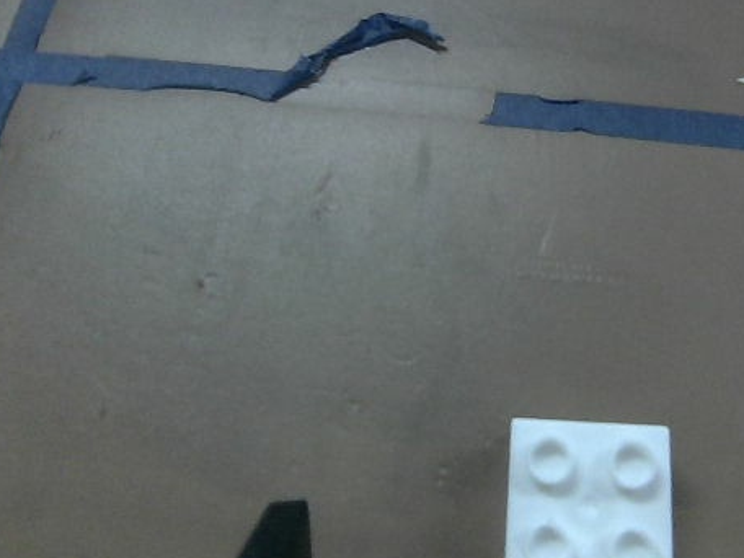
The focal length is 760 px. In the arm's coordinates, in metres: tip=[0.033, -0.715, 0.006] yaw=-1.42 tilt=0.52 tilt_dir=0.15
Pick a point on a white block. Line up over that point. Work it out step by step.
White block: at (588, 488)
Where the gripper would land: (537, 516)
Offset right in the picture: about 0.009 m
Offset up in the picture: about 0.004 m
Picture right, in the arm's axes = (cos(yaw), sin(yaw)) = (cos(-1.42), sin(-1.42)) = (0.150, -0.989)
Picture up, in the arm's axes = (-sin(yaw), cos(yaw)) = (0.989, 0.150)
Move = offset right * picture right + offset up * picture up = 0.009 * (0.150, -0.989) + 0.004 * (0.989, 0.150) = (0.005, -0.008) m
New position = tip + move = (0.033, -0.715) + (0.005, -0.008) = (0.038, -0.723) m
Length of the move = sqrt(0.005^2 + (-0.008)^2) = 0.009 m
Already lined up (within 0.02 m)? 0.009 < 0.02, so yes
